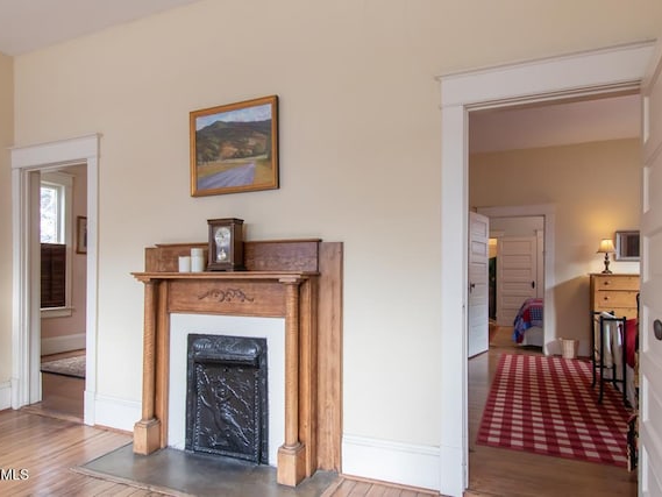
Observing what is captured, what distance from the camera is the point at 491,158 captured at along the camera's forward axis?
21.5 feet

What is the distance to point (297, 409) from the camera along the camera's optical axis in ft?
7.83

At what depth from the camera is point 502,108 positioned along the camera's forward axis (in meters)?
2.28

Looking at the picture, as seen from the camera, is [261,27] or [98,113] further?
[98,113]

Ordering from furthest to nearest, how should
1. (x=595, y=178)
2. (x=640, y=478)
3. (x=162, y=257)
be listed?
(x=595, y=178), (x=162, y=257), (x=640, y=478)

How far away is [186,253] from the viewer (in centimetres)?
293

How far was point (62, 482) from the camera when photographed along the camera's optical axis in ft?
7.98

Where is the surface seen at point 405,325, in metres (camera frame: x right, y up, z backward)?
(0.41, -0.43, -2.39)

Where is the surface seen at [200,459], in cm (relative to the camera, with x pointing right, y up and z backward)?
(-79, -128, -264)

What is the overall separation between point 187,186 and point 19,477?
1984 millimetres

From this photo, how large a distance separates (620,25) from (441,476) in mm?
2398

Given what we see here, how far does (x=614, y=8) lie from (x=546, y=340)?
4.94 metres

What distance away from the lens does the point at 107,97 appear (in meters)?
3.34

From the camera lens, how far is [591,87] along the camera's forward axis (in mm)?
2048

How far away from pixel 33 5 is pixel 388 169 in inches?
108

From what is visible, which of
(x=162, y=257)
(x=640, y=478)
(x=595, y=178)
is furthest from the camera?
(x=595, y=178)

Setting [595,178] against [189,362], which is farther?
[595,178]

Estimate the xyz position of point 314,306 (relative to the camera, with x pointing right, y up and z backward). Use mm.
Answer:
(-95, -342, -2535)

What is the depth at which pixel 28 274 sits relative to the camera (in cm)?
377

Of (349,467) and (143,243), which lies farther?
(143,243)

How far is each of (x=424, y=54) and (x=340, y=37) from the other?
533 mm

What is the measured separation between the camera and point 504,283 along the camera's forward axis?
30.0 ft

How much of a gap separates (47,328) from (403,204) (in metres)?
5.53
